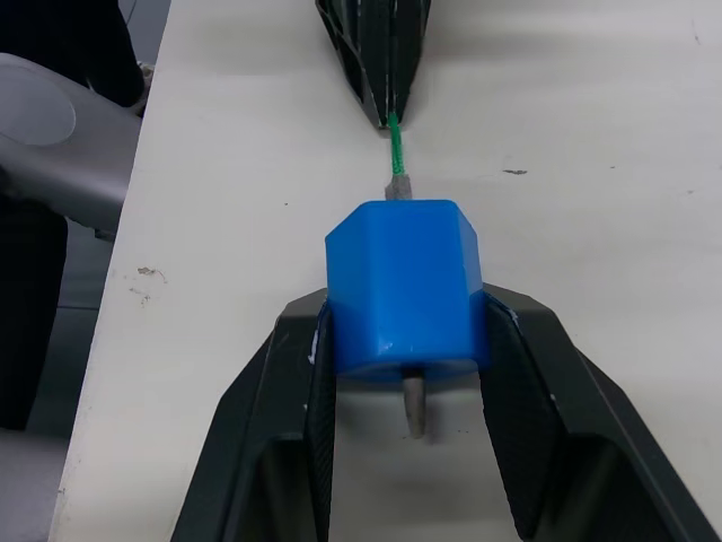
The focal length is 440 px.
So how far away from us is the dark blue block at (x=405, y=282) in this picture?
approx. 8 centimeters
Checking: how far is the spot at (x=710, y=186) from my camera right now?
approx. 12 centimeters
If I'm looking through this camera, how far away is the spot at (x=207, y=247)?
approx. 11 centimeters
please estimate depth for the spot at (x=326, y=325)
approx. 8 centimeters
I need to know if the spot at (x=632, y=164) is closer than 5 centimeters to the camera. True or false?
false
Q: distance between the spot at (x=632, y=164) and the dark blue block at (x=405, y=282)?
approx. 8 centimeters
